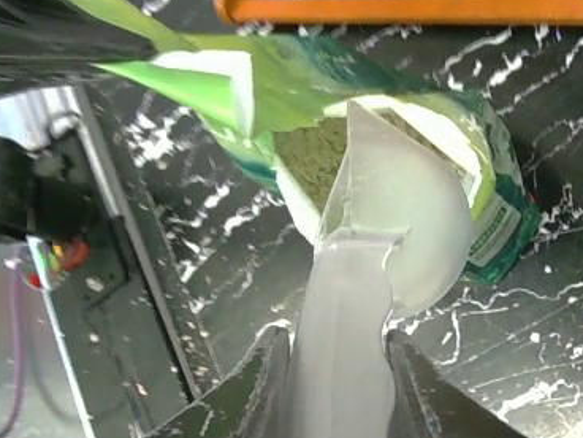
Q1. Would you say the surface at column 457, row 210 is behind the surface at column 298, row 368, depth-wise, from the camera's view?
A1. Yes

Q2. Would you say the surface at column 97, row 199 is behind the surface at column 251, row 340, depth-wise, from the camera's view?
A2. Yes

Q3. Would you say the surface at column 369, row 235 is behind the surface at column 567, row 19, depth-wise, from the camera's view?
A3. No

